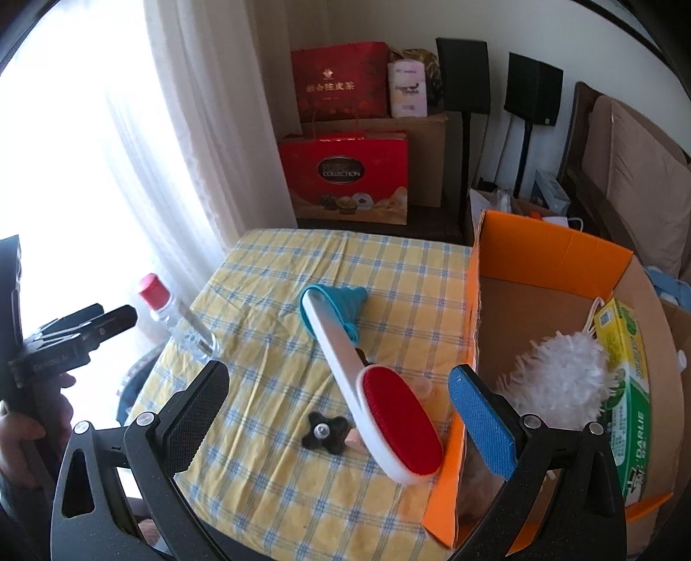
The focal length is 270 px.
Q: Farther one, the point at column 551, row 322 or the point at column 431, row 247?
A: The point at column 431, row 247
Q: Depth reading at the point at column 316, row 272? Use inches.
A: Approx. 13.5 in
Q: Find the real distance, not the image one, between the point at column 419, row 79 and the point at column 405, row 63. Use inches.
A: Approx. 2.1 in
